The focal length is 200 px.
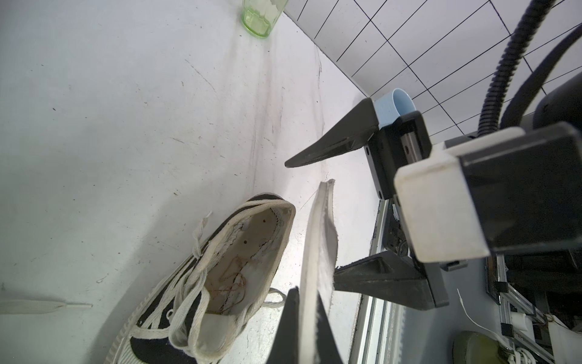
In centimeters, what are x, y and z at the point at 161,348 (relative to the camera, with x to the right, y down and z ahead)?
(-12.6, 14.0, 18.4)

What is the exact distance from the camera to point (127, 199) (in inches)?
9.01

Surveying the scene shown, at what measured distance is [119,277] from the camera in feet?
0.691

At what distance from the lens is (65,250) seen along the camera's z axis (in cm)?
19.6

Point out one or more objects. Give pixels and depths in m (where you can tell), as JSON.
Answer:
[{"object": "insole", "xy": [318, 245]}, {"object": "shoe", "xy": [226, 271], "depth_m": 0.247}, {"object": "bench", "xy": [126, 126], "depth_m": 0.246}]

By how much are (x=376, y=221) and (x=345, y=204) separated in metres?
0.089

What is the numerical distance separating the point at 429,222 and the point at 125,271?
0.279 metres

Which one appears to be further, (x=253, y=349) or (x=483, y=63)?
(x=483, y=63)

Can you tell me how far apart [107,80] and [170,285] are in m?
0.241

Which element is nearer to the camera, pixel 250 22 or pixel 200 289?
pixel 200 289

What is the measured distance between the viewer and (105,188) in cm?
22.2

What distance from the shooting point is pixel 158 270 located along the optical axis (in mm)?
228

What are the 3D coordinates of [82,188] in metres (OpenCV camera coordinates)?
(-0.227, 0.006, 0.213)

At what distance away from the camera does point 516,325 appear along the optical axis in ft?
1.827

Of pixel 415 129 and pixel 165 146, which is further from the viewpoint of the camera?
pixel 165 146

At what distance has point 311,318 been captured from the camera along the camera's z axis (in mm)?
70

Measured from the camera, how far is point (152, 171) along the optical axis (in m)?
0.248

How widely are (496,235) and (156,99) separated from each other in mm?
347
